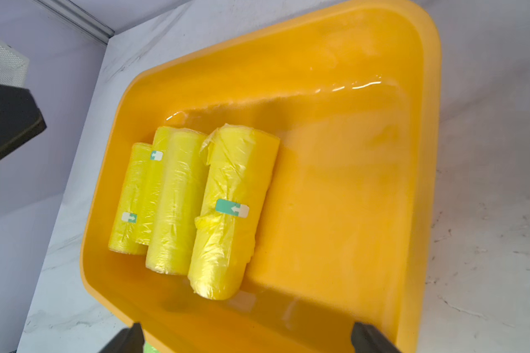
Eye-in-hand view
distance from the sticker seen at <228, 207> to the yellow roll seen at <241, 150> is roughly 0.05 m
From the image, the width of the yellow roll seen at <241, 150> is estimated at 0.05 m.
